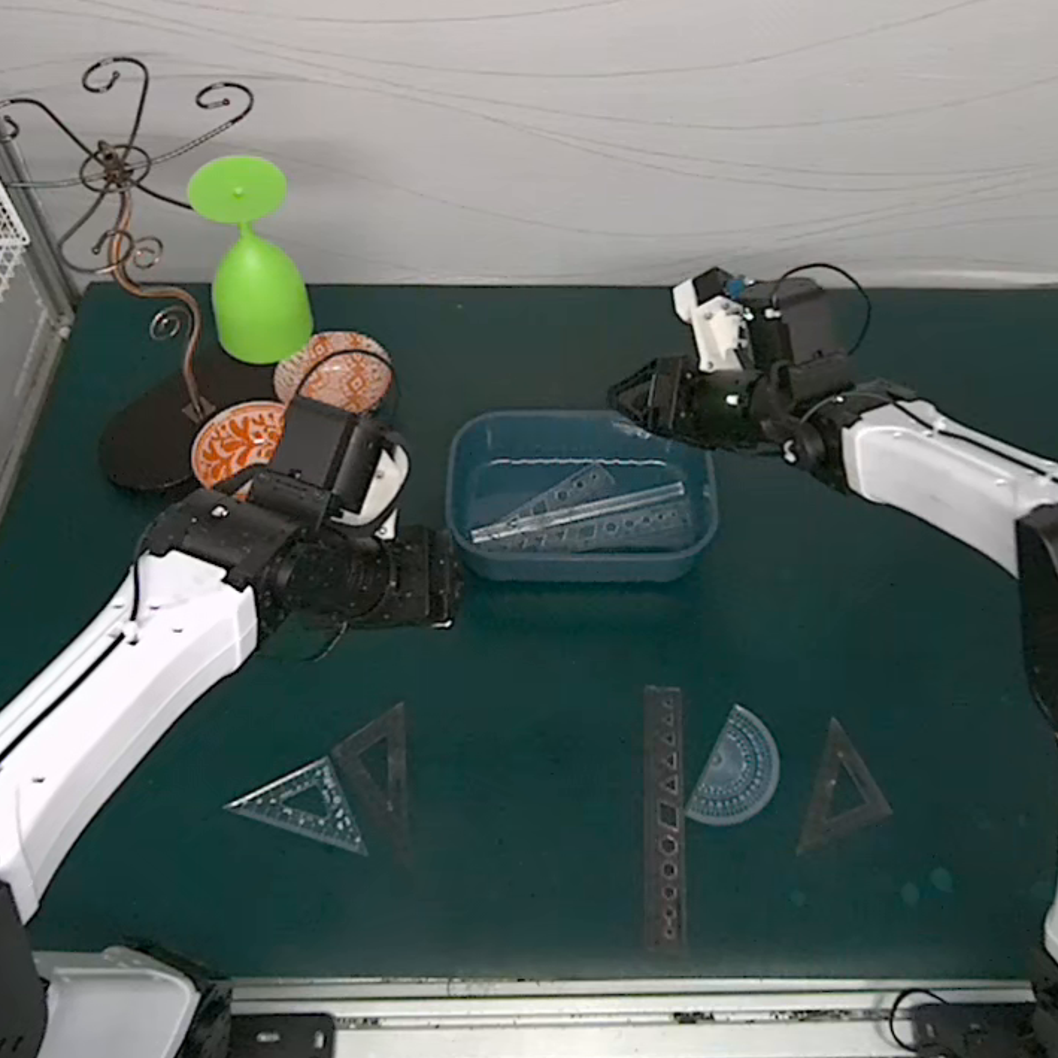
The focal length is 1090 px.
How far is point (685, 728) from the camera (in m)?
0.918
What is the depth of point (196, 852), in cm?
85.1
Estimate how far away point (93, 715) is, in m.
0.484
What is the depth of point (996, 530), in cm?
60.9
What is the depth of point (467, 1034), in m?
0.777
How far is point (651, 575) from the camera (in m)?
1.006
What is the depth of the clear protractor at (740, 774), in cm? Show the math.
Edges: (716, 823), (765, 724)
True size ~ 8.9 cm
Size in pixels = sqrt((765 - 716)**2 + (823 - 724)**2) = 110 px
Depth = focal length * true size / size in pixels = 1090 * 8.9 / 110 = 88.2 cm
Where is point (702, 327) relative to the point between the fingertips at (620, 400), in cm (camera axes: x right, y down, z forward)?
6.4, -6.1, -6.1
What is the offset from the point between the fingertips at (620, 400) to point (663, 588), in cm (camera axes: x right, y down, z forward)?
4.2, 17.3, 3.1
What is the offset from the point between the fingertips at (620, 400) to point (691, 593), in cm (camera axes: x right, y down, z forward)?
6.8, 17.7, 3.1
